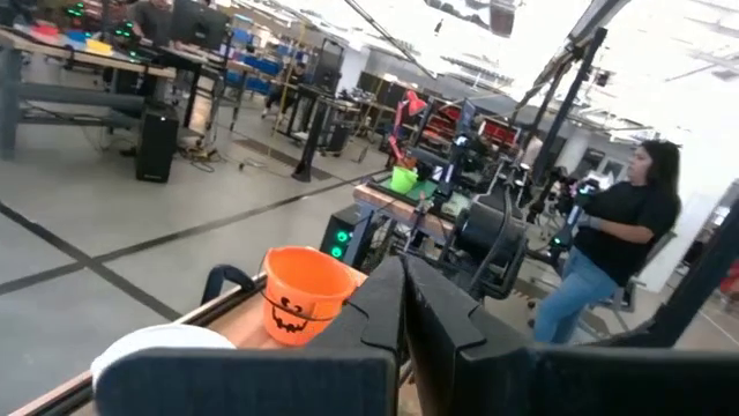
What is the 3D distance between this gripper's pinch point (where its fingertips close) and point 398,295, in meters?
0.031

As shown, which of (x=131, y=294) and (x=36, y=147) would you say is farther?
(x=36, y=147)

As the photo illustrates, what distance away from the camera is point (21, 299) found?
161.1cm

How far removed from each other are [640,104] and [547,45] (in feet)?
4.467

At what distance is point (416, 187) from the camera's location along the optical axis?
7.446 ft

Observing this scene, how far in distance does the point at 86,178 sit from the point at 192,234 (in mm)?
1009

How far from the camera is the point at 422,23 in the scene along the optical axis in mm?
5036

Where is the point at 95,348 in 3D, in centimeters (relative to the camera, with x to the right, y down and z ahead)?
(-113.0, 56.0, 150.9)

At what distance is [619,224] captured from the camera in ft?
6.255

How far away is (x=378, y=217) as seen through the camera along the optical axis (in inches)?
84.93

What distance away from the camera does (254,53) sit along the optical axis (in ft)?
16.944

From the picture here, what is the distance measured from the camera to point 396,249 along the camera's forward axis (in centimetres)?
276.0

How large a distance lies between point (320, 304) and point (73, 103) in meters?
3.432

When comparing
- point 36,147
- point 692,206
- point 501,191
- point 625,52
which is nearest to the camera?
point 501,191

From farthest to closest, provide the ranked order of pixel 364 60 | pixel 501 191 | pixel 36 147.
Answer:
1. pixel 364 60
2. pixel 36 147
3. pixel 501 191

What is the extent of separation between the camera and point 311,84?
523.0cm

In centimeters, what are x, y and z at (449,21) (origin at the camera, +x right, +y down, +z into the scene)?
(103.9, -253.3, 496.6)

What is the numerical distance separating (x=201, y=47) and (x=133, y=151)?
1.274 m

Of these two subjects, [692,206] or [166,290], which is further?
[692,206]

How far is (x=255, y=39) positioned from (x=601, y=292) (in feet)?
16.753

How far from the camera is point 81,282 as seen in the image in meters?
1.823

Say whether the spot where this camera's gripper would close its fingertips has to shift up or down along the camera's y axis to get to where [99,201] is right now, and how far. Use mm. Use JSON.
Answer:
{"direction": "up", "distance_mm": 85}

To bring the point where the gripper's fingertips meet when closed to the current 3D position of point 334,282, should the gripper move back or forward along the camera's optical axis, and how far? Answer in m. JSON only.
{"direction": "forward", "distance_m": 0.626}

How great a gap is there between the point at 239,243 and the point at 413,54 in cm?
376.6

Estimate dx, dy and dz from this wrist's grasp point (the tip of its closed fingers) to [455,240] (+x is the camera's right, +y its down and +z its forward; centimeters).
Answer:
(8.4, 1.4, 31.1)

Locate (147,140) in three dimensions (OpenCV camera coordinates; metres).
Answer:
(-1.817, -0.572, 3.000)

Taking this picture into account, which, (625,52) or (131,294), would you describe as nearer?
(131,294)
